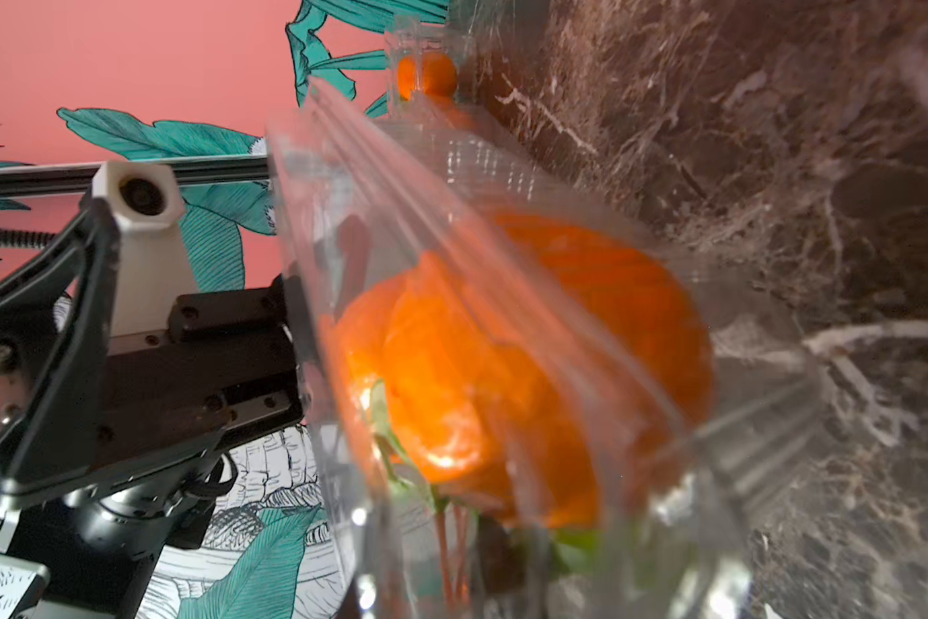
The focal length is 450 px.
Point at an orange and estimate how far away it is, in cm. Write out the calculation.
Position in the image: (437, 83)
Opposite edges: (397, 76), (457, 73)
Span in pixels = sqrt((457 - 397)^2 + (76 - 73)^2) = 60 px
True span ≈ 5.9 cm
Depth = focal length * true span / span in pixels = 450 * 5.9 / 60 = 44.2 cm
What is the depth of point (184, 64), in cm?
59.5
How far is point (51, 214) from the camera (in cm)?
79.7
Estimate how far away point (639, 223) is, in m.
0.192
